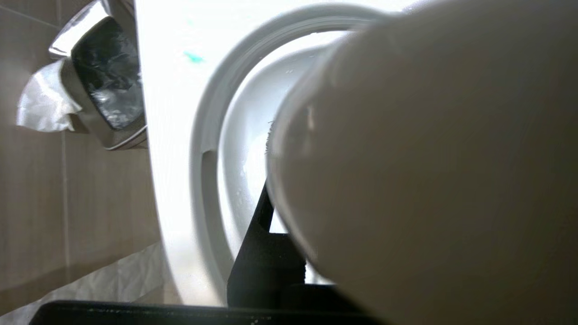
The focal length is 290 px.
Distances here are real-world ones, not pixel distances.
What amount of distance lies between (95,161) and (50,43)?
229 millimetres

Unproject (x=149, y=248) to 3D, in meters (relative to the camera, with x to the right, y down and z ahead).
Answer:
(-0.314, 0.196, 0.646)

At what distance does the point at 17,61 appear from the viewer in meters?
0.455

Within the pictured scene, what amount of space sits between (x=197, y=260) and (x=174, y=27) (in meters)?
0.241

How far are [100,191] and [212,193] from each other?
41.7cm

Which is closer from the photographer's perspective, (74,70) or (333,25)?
(333,25)

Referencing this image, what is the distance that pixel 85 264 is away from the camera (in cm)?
59.5

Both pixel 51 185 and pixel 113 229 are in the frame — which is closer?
pixel 51 185

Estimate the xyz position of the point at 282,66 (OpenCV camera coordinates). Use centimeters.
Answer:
(-1.0, -11.5, 35.6)

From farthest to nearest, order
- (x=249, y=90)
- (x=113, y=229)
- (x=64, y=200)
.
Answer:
(x=113, y=229) > (x=64, y=200) > (x=249, y=90)

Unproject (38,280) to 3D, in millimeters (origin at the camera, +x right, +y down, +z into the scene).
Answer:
(-445, 214, 508)

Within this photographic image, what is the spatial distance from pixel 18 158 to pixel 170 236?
353mm

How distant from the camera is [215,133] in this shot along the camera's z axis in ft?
1.136

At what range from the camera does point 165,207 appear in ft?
1.025

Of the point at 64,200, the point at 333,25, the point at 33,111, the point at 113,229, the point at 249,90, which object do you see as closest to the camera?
the point at 333,25

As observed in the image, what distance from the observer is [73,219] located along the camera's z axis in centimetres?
56.5

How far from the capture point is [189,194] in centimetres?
31.1

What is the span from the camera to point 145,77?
304 millimetres

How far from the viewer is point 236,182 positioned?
0.386 meters

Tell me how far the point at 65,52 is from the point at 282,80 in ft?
1.212

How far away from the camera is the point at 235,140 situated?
1.231ft

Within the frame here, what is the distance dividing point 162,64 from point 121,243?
1.819 feet

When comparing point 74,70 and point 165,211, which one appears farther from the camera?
point 74,70
